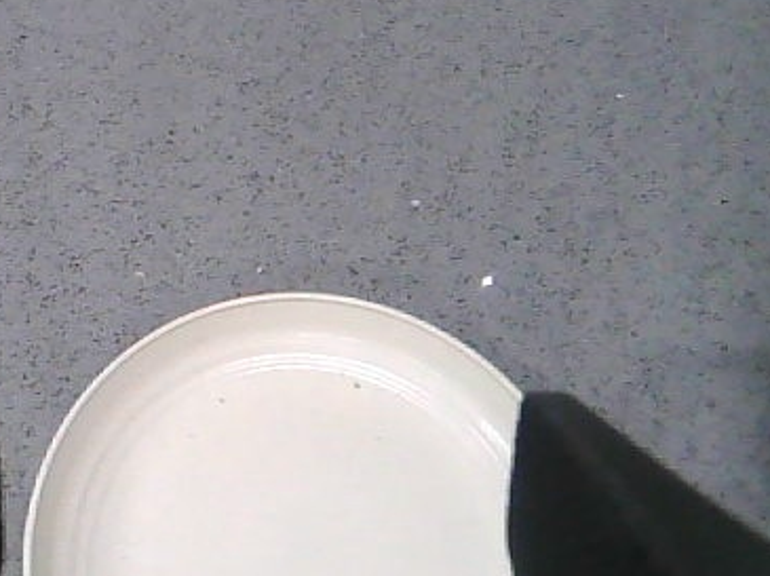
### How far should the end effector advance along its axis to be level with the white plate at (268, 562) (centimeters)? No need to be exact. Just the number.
20

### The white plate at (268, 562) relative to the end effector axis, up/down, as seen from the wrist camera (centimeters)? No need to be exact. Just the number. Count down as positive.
18

